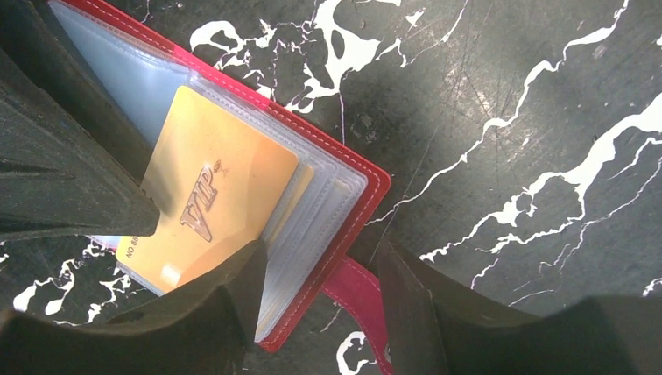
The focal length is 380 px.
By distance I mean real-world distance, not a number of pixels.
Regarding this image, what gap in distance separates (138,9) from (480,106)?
0.14m

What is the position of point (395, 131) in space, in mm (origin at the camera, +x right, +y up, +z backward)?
(25, 22, -150)

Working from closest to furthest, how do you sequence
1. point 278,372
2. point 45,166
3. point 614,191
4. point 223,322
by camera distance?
point 223,322
point 45,166
point 614,191
point 278,372

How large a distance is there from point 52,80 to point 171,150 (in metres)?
0.04

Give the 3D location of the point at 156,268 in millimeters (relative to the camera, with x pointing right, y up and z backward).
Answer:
(-75, -35, -161)

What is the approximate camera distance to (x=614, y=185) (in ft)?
0.47

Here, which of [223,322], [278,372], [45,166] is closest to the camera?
[223,322]

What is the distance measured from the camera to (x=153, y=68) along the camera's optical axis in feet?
0.47

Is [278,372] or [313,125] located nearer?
[313,125]

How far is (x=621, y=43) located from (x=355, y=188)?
0.10 m

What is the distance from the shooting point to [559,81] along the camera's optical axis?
0.14m

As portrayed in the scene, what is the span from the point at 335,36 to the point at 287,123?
0.123 ft

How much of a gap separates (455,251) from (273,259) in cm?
7.6

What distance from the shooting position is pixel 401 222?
0.522 ft

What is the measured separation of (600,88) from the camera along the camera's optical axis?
134 mm

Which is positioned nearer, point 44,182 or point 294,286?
point 44,182

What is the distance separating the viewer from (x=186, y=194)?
149mm

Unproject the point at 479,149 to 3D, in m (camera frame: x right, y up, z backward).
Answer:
(0.057, 0.015, -0.146)

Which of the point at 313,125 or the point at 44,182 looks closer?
the point at 44,182

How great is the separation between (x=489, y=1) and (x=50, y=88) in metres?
0.16

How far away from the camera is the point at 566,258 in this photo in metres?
0.15

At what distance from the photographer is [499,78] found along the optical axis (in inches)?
5.46

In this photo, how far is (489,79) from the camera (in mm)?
139
